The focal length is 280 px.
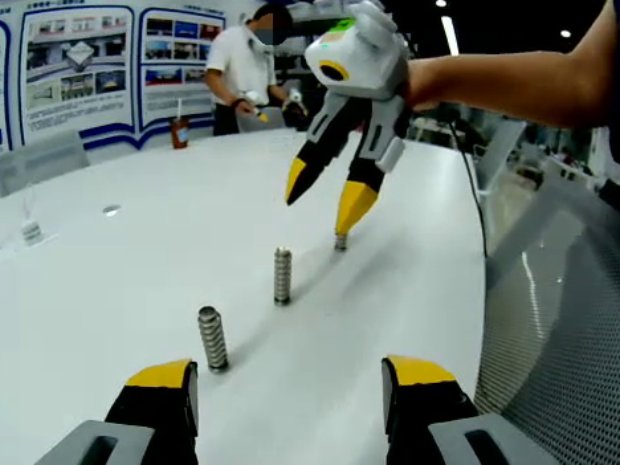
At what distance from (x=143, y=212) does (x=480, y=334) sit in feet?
1.70

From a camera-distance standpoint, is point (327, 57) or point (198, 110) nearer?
point (327, 57)

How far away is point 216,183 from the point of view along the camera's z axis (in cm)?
58.2

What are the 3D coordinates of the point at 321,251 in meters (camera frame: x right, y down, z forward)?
(0.014, 0.023, 0.353)

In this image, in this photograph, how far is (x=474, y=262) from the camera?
348 millimetres

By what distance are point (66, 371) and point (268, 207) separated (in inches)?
15.22

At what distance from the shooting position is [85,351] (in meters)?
0.17

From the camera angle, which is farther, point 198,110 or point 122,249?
point 198,110

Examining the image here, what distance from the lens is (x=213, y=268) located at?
30.2 centimetres

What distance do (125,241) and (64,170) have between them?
82.7 centimetres

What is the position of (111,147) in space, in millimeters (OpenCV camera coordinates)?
(-1556, -683, 1751)

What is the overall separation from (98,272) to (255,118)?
140.2cm

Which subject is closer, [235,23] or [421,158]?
[421,158]

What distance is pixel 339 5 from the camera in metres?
1.97

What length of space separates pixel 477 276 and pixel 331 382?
249 mm

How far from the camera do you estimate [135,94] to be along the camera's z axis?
1.75 meters

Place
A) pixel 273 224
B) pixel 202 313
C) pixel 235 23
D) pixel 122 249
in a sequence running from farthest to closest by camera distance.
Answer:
pixel 235 23, pixel 273 224, pixel 122 249, pixel 202 313

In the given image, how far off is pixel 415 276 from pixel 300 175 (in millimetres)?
178

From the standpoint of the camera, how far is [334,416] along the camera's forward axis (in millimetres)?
159

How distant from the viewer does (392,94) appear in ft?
0.71

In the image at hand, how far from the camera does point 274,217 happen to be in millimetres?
434

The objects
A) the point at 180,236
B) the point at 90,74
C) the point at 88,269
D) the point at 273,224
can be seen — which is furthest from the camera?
the point at 90,74

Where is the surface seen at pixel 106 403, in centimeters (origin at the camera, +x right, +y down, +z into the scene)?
(-14.2, 12.4, 13.3)
